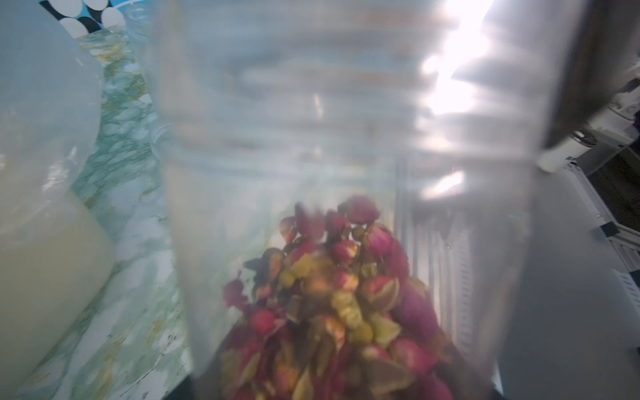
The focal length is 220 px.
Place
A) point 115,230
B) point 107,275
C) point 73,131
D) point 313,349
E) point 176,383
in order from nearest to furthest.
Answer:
point 313,349 < point 73,131 < point 176,383 < point 107,275 < point 115,230

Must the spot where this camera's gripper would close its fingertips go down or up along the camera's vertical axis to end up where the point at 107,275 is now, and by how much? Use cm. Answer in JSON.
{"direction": "down", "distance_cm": 3.8}

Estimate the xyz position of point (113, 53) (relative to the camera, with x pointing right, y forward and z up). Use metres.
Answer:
(-0.452, 0.464, 0.261)

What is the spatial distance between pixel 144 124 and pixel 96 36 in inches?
11.71

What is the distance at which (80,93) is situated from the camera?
0.126 metres

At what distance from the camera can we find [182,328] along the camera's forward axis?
0.239 metres

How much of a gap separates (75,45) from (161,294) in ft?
0.746

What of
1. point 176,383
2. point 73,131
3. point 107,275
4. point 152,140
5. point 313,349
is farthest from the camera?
point 152,140

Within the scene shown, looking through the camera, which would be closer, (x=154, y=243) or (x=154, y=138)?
(x=154, y=243)

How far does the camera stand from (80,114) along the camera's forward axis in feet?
0.404

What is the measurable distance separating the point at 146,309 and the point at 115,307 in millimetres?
29

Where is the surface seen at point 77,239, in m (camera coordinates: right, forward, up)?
(-0.214, 0.189, -0.041)

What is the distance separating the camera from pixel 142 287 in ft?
0.821

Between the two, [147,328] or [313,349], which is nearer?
[313,349]

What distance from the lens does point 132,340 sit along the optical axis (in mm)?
224

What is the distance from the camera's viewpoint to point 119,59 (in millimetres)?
457

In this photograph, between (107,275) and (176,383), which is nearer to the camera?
(176,383)

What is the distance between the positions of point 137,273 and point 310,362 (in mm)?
274

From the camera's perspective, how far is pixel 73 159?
119 mm

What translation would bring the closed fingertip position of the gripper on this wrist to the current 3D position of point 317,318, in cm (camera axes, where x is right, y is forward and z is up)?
(-0.8, 3.8, -2.2)

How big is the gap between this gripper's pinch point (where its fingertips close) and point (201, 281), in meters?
0.228

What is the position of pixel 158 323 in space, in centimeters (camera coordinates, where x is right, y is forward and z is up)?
(-18.2, 23.6, -13.4)

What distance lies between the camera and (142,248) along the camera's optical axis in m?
0.272

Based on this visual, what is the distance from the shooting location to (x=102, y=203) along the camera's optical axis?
28.9cm

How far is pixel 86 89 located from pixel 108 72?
44.0 centimetres

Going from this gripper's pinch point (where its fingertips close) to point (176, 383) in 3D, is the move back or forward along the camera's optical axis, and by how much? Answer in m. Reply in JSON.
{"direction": "forward", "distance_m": 0.120}

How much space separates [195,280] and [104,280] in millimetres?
86
